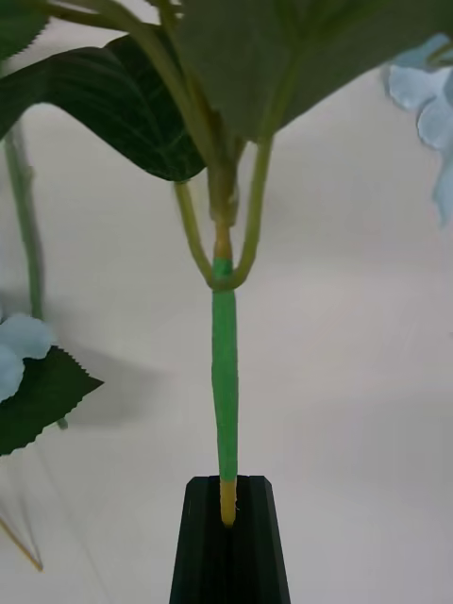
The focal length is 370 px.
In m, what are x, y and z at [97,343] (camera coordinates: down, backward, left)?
(0.027, -0.249, 0.083)

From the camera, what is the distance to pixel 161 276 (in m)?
0.230

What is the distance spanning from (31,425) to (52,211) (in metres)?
0.123

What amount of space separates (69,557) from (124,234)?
0.951 ft

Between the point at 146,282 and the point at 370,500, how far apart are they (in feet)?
0.746

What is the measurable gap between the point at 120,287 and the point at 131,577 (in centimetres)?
26.6

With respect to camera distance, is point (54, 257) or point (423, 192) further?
point (54, 257)

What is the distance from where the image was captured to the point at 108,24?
0.183m

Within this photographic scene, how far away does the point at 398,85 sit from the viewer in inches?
7.34

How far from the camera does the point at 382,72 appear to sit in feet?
0.606

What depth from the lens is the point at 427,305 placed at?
0.222 m

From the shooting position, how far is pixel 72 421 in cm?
27.2

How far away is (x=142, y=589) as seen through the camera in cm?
32.5

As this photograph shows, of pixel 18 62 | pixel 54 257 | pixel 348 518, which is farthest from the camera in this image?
pixel 348 518

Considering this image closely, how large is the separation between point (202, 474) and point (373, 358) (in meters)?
0.151

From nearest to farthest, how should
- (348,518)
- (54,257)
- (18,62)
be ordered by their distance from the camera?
(18,62) → (54,257) → (348,518)

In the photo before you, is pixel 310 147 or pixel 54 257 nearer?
pixel 310 147

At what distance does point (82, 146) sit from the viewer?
20.9cm

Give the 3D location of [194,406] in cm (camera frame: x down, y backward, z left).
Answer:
(7.2, -25.8, 1.9)

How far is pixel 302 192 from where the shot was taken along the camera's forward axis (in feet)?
0.679

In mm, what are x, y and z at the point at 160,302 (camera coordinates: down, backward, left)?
(-1, -235, 38)

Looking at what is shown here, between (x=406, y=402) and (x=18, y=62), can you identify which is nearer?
(x=18, y=62)

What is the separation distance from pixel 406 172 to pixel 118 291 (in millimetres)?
181
